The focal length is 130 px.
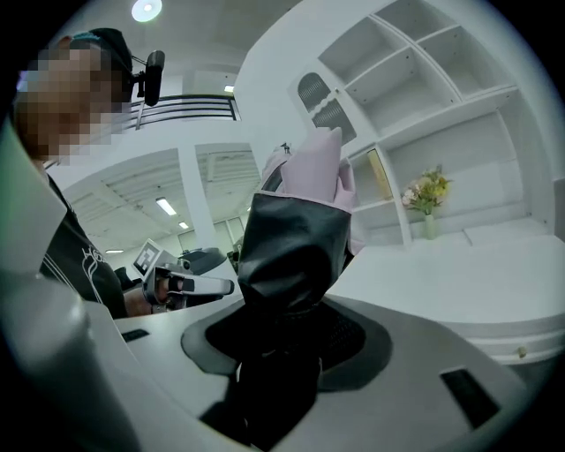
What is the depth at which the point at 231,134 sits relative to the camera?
172.1cm

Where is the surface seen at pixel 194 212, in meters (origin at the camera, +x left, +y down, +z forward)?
(1.019, -0.156, 1.365)

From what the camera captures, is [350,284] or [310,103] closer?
[350,284]

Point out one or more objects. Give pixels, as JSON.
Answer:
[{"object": "small flower vase", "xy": [429, 208]}]

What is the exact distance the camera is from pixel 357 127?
0.51m

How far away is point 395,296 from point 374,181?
694 mm

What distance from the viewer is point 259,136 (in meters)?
1.67

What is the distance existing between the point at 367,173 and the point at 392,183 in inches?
12.31

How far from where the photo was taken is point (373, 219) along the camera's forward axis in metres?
0.80

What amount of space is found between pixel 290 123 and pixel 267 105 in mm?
576

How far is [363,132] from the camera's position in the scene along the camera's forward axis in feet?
1.62

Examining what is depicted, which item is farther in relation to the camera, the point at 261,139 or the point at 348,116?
the point at 261,139

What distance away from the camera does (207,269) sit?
2.189 feet

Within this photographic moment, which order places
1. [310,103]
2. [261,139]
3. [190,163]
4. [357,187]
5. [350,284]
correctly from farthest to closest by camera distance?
[261,139]
[190,163]
[357,187]
[310,103]
[350,284]

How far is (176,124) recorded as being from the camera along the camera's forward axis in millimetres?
1247

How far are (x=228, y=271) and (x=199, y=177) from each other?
1315 mm

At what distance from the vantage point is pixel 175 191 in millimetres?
2448

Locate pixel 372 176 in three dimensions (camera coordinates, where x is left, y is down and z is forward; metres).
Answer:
(-0.569, -0.320, 0.734)
